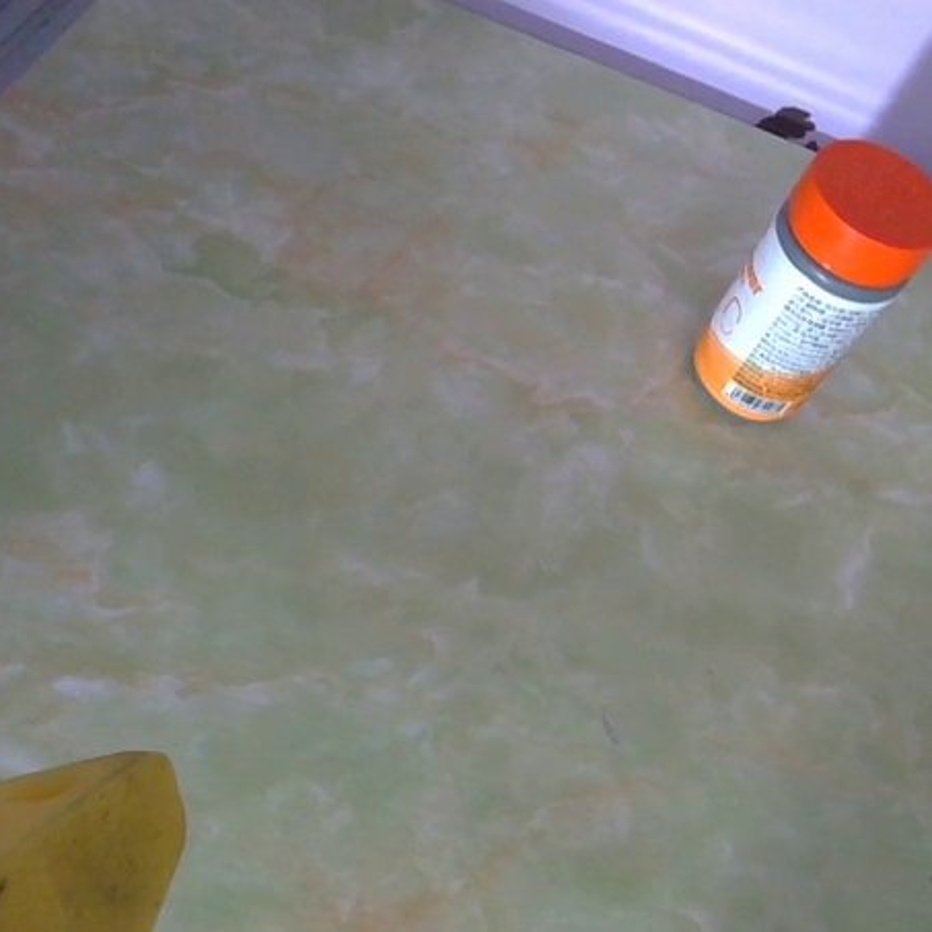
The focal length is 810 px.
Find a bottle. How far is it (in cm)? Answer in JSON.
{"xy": [865, 214], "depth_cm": 26.2}
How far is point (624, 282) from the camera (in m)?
0.370
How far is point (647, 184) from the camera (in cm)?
40.4
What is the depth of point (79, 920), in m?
0.077
